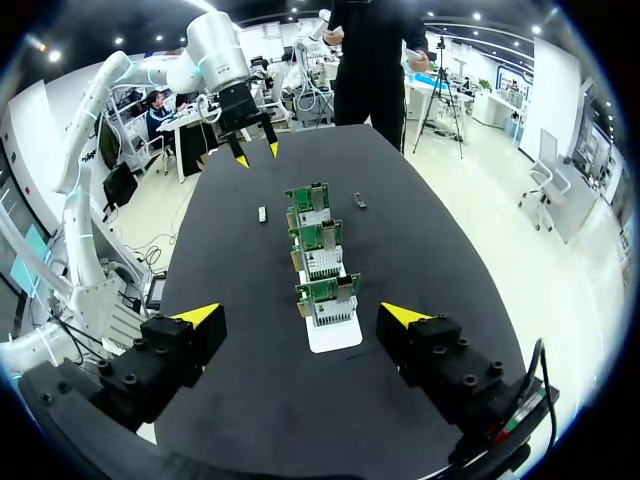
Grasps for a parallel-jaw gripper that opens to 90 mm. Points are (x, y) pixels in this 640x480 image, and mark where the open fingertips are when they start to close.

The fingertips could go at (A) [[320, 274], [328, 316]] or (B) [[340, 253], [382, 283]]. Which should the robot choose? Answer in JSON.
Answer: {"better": "A", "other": "misses"}

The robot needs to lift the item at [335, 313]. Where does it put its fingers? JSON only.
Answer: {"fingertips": [[292, 299], [365, 290]]}

